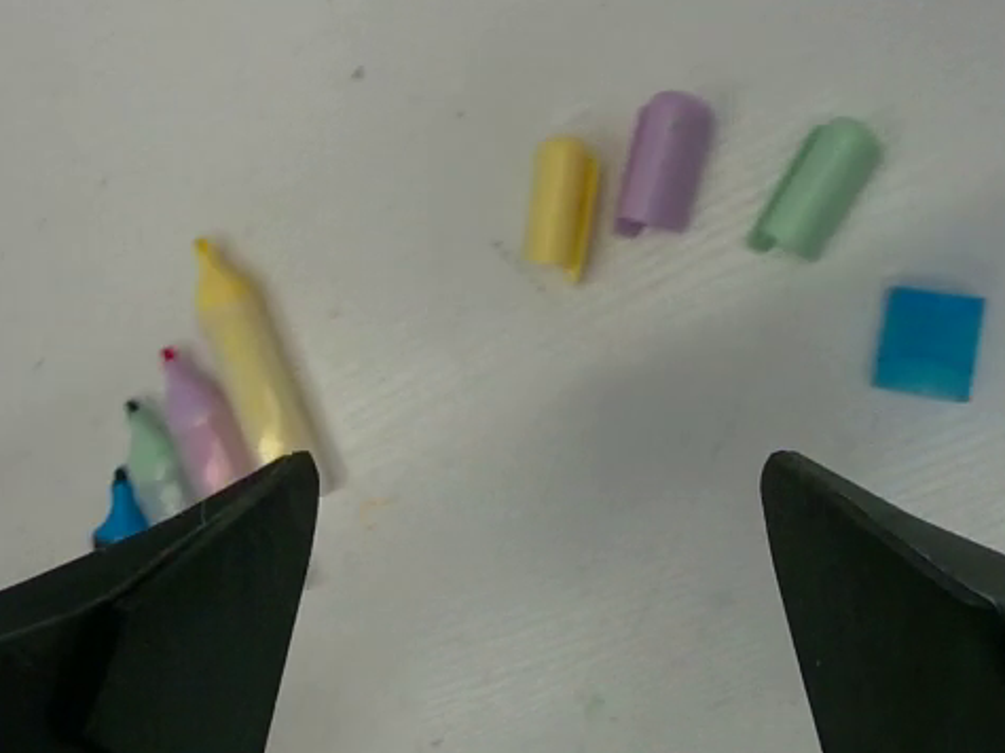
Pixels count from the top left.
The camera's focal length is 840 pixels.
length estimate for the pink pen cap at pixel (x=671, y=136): 4 centimetres
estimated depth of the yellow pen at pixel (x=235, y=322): 29 centimetres
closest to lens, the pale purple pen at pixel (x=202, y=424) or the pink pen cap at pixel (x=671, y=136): the pink pen cap
